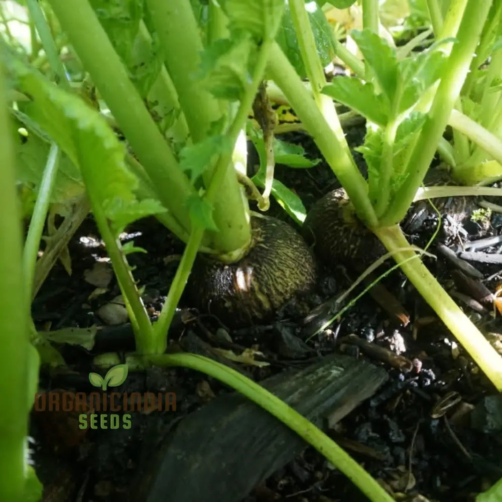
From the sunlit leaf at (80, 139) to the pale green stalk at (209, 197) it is 2.9 inches.
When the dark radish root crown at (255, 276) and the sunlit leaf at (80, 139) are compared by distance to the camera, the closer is the sunlit leaf.
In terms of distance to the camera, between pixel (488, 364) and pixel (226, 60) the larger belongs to pixel (488, 364).
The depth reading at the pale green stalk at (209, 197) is 15.8 inches.
